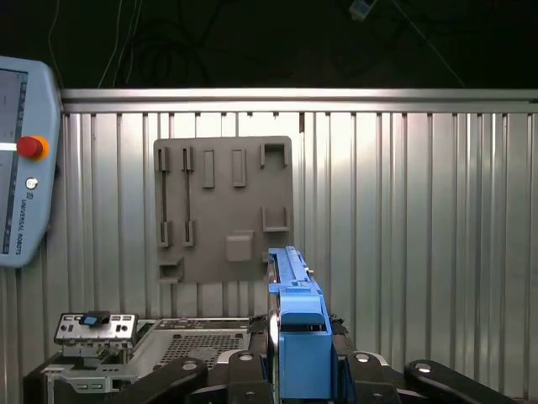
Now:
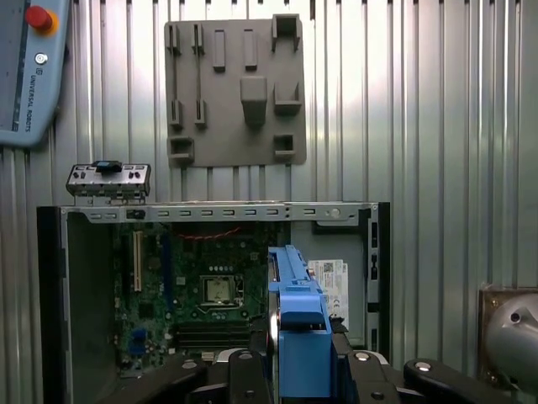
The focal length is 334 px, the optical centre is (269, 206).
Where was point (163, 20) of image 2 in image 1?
[153, 134]
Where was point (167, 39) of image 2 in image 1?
[156, 161]
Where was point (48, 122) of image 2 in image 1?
[39, 243]
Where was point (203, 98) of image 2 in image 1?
[192, 218]
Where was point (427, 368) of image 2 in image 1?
on the gripper
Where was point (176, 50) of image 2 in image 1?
[166, 170]
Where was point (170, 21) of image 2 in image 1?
[159, 139]
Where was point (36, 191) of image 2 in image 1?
[27, 307]
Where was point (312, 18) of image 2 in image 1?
[301, 131]
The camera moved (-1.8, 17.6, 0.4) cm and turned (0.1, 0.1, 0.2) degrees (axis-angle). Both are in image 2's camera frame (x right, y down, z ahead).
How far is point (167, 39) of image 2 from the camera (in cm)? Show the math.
Same point in image 1: (156, 161)
Lens distortion: small
With the camera's turn undone = (156, 161) rotated by (-0.1, -0.1, -0.2) degrees = (155, 162)
Disparity in y = 162 - 39 = 123 px
Pixels from centre = 162 - 206 = -44 px
Depth = (focal length * move down - pixels from centre * move ahead) / disparity = (334 * 17.6 - (-44) * 0.4) / 123 = (5878.4 - (-17.6)) / 123 = 5896 / 123 = 47.9 cm
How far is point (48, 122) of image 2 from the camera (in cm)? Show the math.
Same point in image 1: (39, 243)
Lens distortion: small
With the camera's turn undone = (39, 243) rotated by (-0.1, -0.1, -0.2) degrees = (38, 244)
Disparity in y = 244 - 122 = 122 px
Pixels from centre = 244 - 206 = 38 px
Depth = (focal length * move down - pixels from centre * move ahead) / disparity = (334 * 17.6 - 38 * 0.4) / 122 = (5878.4 - 15.2) / 122 = 5863.2 / 122 = 48.1 cm
